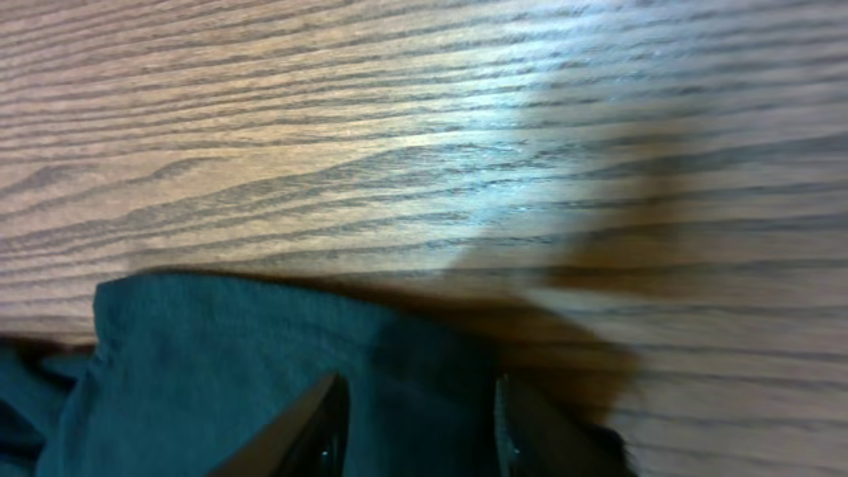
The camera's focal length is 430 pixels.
The off-center distance of the dark cloth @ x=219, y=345 from the gripper centerline is 7 cm to the left.
Ignoring sideways offset, the dark cloth is ahead of the fingertips along the approach axis by 5 cm.
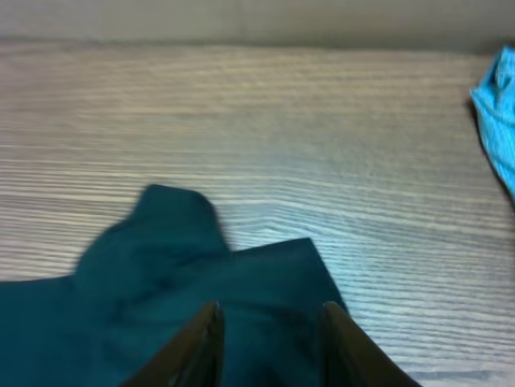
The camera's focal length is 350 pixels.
The off-center distance of the dark cloth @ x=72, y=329 from the gripper centerline is 14 cm to the left.
Ignoring sideways offset, the dark cloth is ahead of the fingertips along the approach axis by 10 cm.
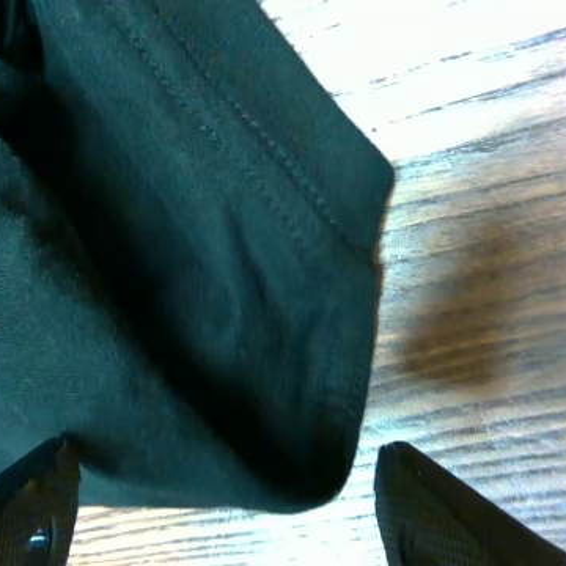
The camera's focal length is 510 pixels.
The off-center distance of the black fabric @ x=57, y=195 from the gripper centerline is 4 cm to the left.
Ignoring sideways offset, the black fabric @ x=57, y=195 is ahead of the fingertips along the approach axis by 5 cm.
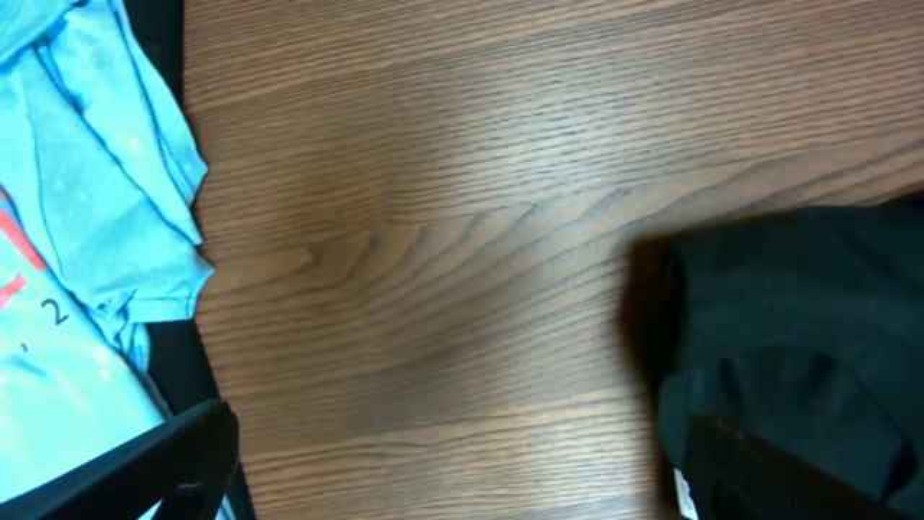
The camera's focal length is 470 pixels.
The off-center distance of the black fabric @ x=800, y=295 from the gripper centerline is 19 cm to the right.
Ignoring sideways offset, the black fabric @ x=800, y=295 is ahead of the fingertips along the approach axis by 16 cm.
